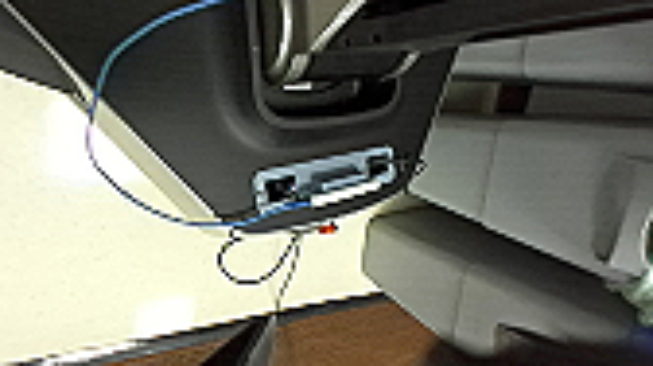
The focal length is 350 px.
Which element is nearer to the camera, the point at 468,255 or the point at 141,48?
the point at 141,48

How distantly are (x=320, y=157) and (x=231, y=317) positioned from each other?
22.92 inches

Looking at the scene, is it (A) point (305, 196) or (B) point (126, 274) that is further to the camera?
(B) point (126, 274)

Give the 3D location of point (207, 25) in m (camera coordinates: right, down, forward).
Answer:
(-0.116, -0.155, 0.346)

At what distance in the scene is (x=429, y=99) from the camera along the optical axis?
0.555 metres

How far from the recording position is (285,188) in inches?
17.04

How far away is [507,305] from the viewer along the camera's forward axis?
2.242 ft

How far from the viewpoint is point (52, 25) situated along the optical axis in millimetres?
295

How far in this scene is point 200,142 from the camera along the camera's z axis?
1.202ft

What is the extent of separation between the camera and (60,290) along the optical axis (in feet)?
2.131

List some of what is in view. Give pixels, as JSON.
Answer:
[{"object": "thin blue cable", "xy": [91, 142]}]

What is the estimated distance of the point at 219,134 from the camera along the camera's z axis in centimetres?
37.5

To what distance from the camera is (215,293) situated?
815mm

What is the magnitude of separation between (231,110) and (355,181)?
179 mm

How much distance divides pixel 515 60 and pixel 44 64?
2.410 feet

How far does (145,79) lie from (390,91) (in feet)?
0.979

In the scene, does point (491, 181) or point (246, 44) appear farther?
point (491, 181)

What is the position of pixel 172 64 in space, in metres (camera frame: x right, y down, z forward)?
(-0.148, -0.115, 0.342)
